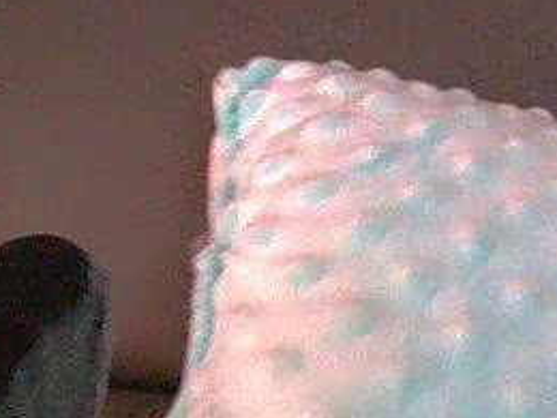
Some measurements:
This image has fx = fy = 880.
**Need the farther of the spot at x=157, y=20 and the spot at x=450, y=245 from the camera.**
I think the spot at x=157, y=20.

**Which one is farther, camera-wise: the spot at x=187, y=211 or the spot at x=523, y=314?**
the spot at x=187, y=211

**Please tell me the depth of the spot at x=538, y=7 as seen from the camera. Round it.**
The camera is 38 cm from the spot at x=538, y=7.

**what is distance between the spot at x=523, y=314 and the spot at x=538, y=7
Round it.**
It comes to 23 cm.

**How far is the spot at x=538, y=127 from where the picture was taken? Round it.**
Looks like 25 cm.

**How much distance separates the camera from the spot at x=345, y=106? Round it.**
About 26 cm.

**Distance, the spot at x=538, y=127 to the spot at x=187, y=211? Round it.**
approx 11 cm

